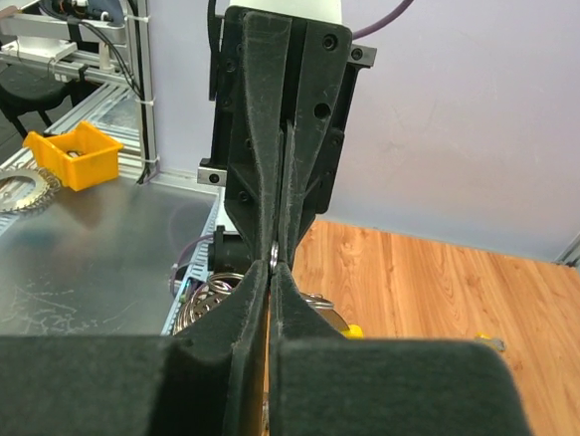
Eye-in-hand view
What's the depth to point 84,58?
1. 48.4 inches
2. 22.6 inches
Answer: 1. 48.4 inches
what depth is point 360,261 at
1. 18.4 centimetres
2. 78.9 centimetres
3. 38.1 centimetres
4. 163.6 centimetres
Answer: 2. 78.9 centimetres
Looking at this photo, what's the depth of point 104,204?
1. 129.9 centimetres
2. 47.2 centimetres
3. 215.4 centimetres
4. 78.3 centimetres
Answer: 4. 78.3 centimetres
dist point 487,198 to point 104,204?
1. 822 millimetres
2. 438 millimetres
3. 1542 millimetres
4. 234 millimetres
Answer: 1. 822 millimetres
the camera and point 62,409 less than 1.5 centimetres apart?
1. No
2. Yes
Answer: 1. No
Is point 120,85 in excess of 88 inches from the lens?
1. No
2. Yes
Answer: 1. No
